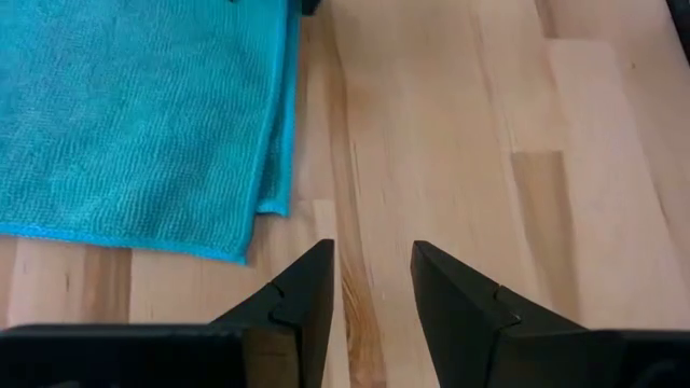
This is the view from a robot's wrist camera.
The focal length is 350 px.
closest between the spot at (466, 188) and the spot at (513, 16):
The spot at (466, 188).
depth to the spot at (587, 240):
16 centimetres.
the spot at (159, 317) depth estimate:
13 centimetres.
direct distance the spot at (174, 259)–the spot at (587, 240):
18 centimetres.
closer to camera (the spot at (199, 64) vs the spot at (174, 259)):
The spot at (174, 259).
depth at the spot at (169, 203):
14 centimetres.
